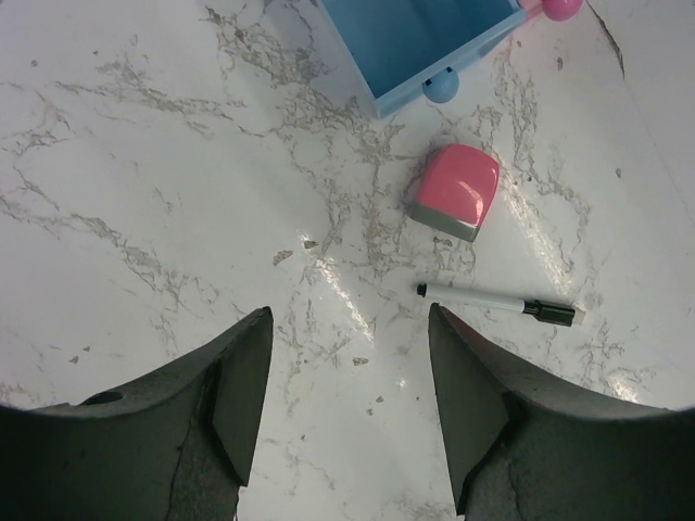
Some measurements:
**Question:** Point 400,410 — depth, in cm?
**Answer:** Roughly 31.1 cm from the viewpoint.

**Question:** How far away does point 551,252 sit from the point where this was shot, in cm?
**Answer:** Point 551,252 sits about 28.3 cm away.

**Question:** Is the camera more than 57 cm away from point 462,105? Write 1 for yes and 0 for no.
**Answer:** 0

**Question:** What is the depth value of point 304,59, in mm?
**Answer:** 259 mm or so.

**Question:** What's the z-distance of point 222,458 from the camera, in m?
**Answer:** I'd estimate 0.093 m.

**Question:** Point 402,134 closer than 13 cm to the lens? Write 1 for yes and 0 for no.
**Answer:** 0

